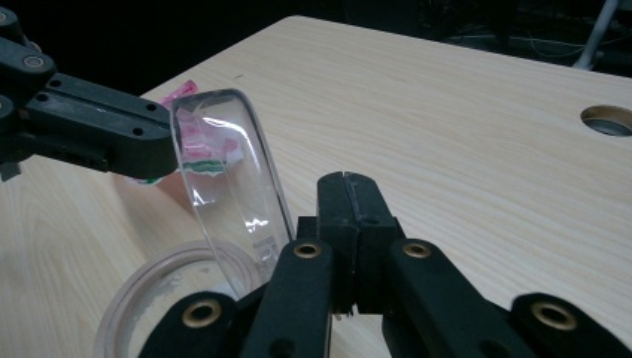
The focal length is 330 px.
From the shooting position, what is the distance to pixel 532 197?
0.266m

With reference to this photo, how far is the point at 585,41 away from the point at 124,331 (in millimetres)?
2031

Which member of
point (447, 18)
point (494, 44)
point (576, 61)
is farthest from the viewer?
point (447, 18)

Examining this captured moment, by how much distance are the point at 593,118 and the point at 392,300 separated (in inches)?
14.93

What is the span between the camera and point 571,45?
150.1cm

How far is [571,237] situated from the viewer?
23.7cm

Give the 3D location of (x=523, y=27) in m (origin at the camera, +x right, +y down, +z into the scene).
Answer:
(1.083, -0.785, 1.669)

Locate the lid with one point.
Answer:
[233, 178]

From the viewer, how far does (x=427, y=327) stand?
0.054 metres

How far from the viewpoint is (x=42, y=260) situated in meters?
0.307

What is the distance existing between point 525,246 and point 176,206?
12.20 inches

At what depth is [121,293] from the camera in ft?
0.517

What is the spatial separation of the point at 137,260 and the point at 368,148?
24.4 centimetres

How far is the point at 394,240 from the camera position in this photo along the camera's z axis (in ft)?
0.254

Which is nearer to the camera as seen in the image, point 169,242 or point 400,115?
point 169,242

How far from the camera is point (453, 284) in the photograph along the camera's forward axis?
60mm

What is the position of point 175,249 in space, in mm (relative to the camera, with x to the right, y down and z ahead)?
(-74, 38, 171)

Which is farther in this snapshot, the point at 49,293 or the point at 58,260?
the point at 58,260
